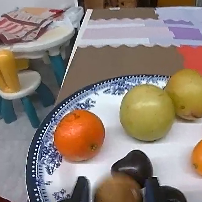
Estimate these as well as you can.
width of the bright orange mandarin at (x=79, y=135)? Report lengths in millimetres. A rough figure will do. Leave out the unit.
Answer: 40
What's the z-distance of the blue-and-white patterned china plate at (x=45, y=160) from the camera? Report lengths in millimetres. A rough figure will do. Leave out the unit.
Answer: 168
